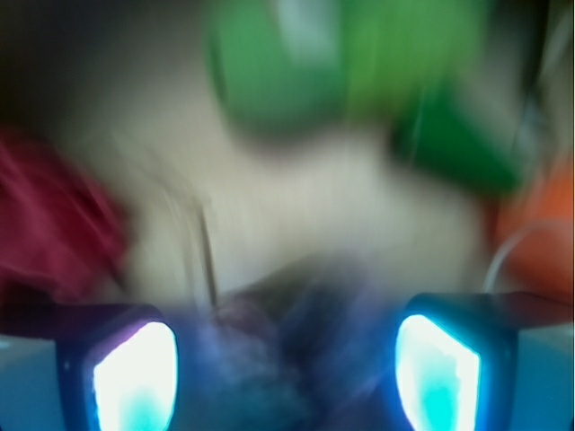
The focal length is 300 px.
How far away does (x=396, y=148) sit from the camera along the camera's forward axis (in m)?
0.085

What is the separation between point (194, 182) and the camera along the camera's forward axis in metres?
0.086

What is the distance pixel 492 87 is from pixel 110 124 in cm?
11.4

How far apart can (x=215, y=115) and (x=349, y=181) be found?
4.4 cm

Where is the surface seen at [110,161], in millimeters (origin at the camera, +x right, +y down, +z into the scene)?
(-47, -17, 85)

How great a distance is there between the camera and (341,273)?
84 millimetres

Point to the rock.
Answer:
(269, 315)

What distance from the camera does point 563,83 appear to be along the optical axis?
79 mm

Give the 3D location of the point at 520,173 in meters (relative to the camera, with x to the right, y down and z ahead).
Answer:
(0.074, -0.014, 0.083)

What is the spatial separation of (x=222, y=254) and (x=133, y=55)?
2.40 inches

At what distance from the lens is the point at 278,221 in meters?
0.086

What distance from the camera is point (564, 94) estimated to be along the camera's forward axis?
0.079 metres

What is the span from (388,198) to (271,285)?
0.137 ft

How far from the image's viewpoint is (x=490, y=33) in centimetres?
8.3

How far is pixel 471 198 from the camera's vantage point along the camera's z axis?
3.33 inches
